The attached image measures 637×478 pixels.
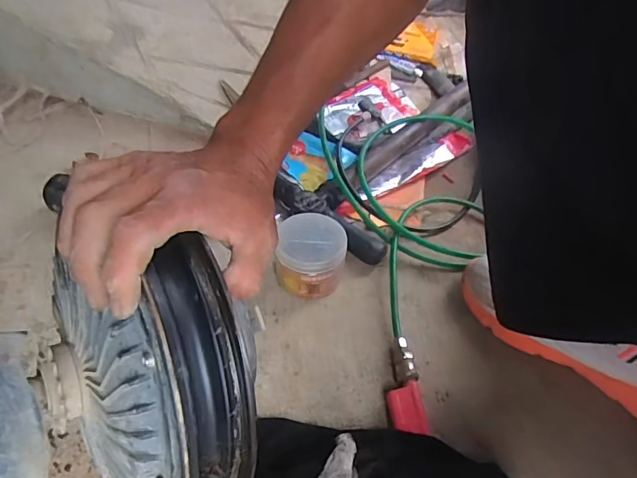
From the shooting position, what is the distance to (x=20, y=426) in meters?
0.162

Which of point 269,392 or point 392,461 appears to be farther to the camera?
point 269,392

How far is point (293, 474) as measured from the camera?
0.418 meters

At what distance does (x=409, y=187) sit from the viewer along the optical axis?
72.7 centimetres

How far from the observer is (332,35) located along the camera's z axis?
0.345 meters

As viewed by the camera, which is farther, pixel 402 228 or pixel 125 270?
pixel 402 228

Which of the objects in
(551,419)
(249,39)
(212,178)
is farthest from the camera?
(249,39)

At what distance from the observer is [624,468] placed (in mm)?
473

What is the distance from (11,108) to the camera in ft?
2.715

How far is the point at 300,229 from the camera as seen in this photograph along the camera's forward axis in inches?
22.27

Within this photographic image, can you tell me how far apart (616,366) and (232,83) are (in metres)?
0.697

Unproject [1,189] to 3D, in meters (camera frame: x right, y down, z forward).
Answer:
(-0.473, -0.073, 0.707)

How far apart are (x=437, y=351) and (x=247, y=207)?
1.059ft

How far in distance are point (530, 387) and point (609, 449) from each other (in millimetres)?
90

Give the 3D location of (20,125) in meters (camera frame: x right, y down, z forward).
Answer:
(-0.495, -0.188, 0.789)

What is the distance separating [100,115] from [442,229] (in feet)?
1.883

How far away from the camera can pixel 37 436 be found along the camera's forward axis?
0.545 ft

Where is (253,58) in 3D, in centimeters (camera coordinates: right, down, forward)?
(-12.0, -33.2, 89.3)

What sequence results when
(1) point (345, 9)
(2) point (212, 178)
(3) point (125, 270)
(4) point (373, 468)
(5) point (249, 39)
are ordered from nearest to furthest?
1. (3) point (125, 270)
2. (2) point (212, 178)
3. (1) point (345, 9)
4. (4) point (373, 468)
5. (5) point (249, 39)

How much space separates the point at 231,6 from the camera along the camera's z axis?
0.975m

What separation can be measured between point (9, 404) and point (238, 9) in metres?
0.973

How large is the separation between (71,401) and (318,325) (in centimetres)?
28.5
